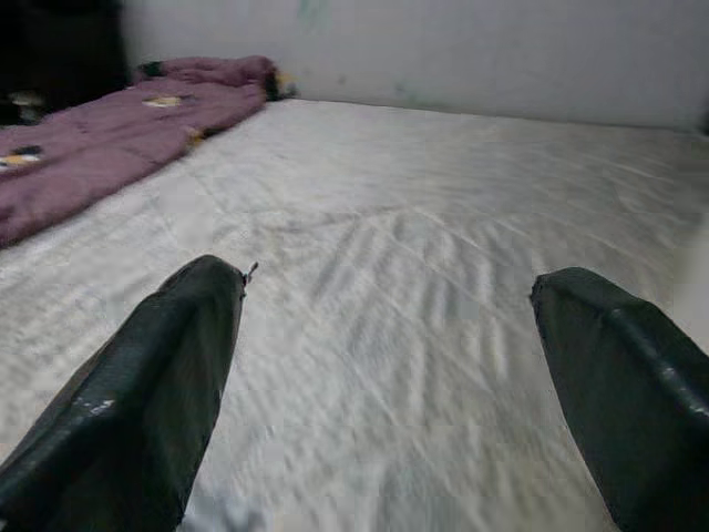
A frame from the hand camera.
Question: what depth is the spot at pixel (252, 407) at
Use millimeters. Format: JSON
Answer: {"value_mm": 407}

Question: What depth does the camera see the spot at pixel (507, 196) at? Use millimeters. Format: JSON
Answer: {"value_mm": 832}

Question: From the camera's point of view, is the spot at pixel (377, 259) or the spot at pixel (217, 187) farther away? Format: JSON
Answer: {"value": "spot at pixel (217, 187)"}

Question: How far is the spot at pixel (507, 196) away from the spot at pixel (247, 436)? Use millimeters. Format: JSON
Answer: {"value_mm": 645}

